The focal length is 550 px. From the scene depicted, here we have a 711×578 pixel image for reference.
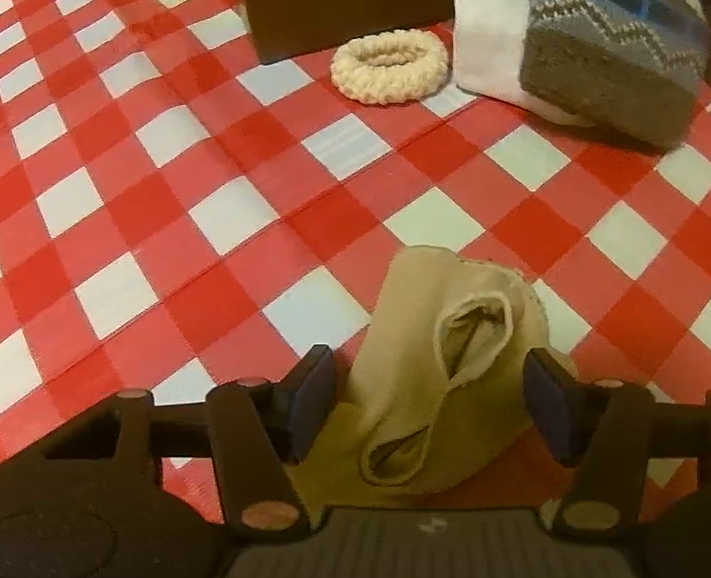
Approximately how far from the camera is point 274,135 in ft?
0.732

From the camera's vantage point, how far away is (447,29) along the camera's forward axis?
0.834ft

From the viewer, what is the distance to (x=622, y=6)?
179 mm

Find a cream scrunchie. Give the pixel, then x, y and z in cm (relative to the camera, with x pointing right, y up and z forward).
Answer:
(388, 64), at (1.4, 10.3, 23.7)

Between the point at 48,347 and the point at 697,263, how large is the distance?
0.250 meters

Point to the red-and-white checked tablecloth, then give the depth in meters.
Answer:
[78, 142], 0.227 meters

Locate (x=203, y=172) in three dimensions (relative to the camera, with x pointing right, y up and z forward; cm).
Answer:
(-6.3, 4.6, 21.6)

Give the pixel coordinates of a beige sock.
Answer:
(439, 369)

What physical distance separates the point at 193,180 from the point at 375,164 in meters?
0.075

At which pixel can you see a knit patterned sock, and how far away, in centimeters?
(616, 2), 17.8 centimeters

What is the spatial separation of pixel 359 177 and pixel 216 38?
0.398ft

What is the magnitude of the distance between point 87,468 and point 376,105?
19.8cm

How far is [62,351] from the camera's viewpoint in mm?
180

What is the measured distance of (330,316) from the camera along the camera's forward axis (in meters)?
0.185

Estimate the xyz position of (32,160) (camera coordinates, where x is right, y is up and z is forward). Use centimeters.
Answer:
(-15.6, 5.5, 22.3)

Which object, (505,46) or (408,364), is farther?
(505,46)

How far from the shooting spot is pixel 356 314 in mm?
185

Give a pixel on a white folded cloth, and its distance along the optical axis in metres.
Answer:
(490, 24), 0.208 metres

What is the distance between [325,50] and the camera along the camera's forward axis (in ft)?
0.816

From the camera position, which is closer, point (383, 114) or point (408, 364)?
point (408, 364)

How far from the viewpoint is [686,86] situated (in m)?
0.192

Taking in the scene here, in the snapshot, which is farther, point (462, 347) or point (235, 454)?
point (462, 347)
